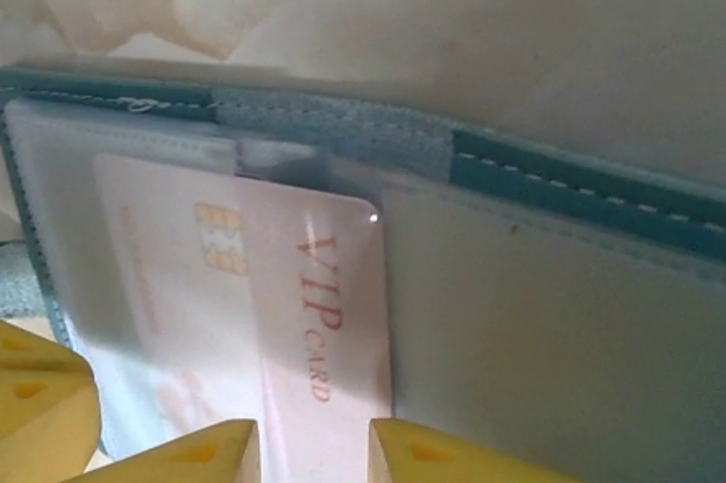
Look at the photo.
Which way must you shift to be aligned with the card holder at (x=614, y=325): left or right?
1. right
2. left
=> 1.
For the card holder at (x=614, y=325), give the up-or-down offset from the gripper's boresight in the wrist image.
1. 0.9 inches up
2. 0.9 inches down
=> 1.
